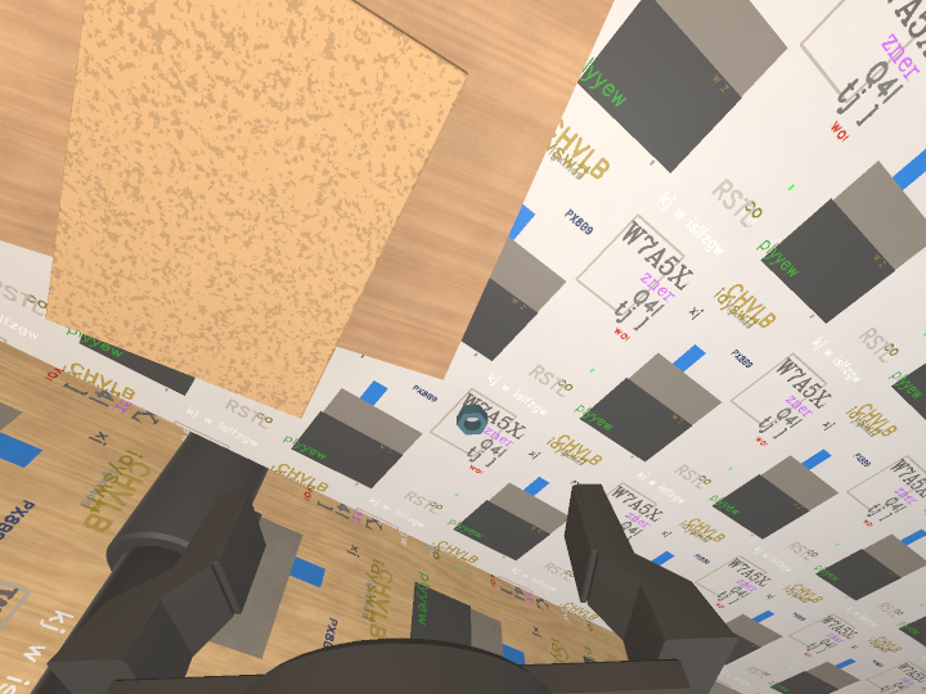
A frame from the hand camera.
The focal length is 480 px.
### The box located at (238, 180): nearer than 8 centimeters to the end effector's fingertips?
no

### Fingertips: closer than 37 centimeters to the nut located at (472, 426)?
yes

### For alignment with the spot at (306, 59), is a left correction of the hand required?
yes

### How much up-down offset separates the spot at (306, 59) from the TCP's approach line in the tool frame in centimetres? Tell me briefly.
A correction of 10.9 centimeters up.

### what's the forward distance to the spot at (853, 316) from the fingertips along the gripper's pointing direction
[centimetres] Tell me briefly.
The spot at (853, 316) is 17.3 centimeters ahead.

